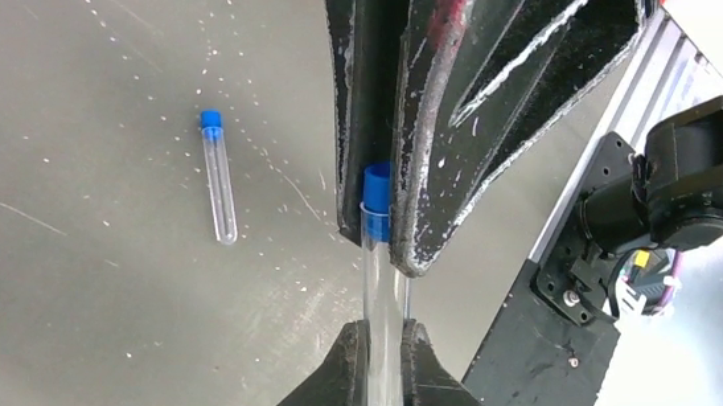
**Question:** Want to know: the tube near [386, 286] or the blue cap near [210, 118], nearer the gripper tips? Answer in a sentence.
**Answer:** Looking at the tube near [386, 286] and the blue cap near [210, 118], the one closer to the robot's fingers is the tube.

